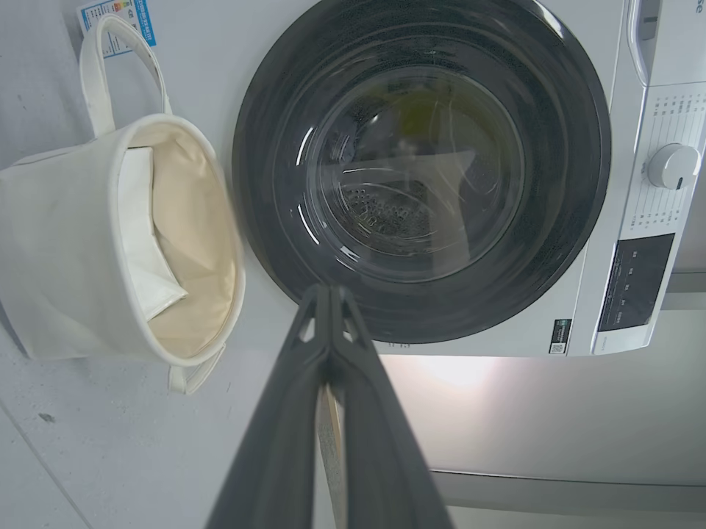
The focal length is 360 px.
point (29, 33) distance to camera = 17.6 in
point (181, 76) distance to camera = 19.4 in
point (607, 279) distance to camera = 20.4 in
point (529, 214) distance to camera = 19.3 in
